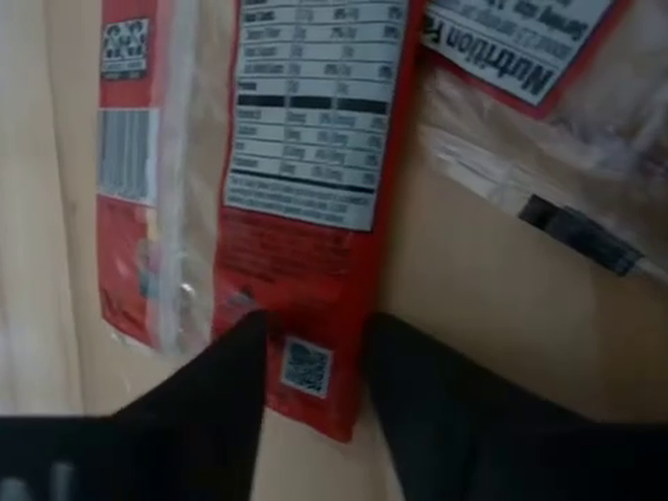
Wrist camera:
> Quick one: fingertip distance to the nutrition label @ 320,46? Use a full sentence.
Measured at the fingertips, my distance to the nutrition label @ 320,46 is 64 mm.
